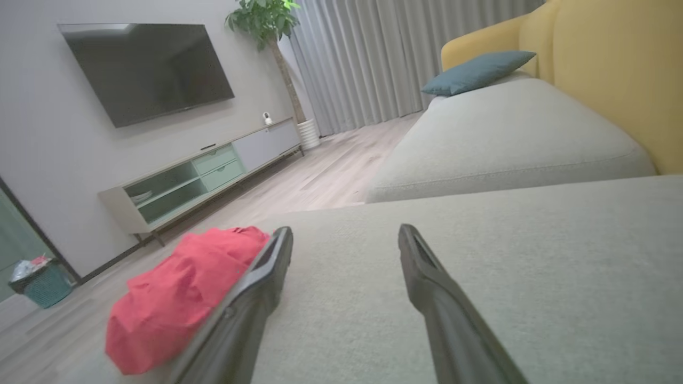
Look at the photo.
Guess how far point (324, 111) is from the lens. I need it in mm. approximately 4081 millimetres
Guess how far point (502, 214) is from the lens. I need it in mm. approximately 306 millimetres
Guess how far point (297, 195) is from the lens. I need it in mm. approximately 1948 millimetres
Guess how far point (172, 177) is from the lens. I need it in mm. approximately 2044 millimetres
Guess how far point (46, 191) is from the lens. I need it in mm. approximately 1583 millimetres
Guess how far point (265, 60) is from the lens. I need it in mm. approximately 3358 millimetres
